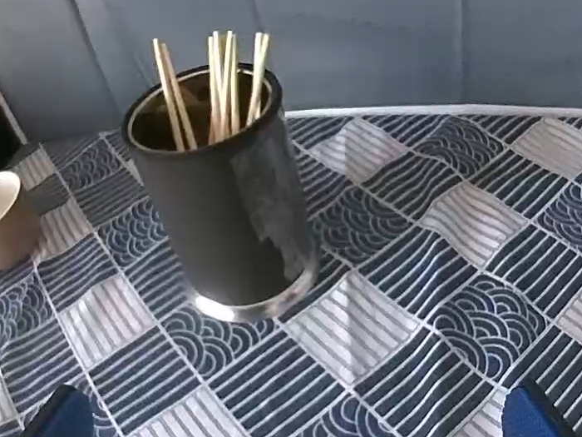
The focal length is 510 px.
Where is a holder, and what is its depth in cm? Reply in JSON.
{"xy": [226, 208], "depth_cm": 32.0}
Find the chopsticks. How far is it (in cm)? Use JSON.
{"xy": [219, 91], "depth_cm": 34.7}
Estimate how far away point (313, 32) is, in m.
0.485
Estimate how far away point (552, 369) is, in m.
0.324
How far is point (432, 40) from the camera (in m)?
0.469
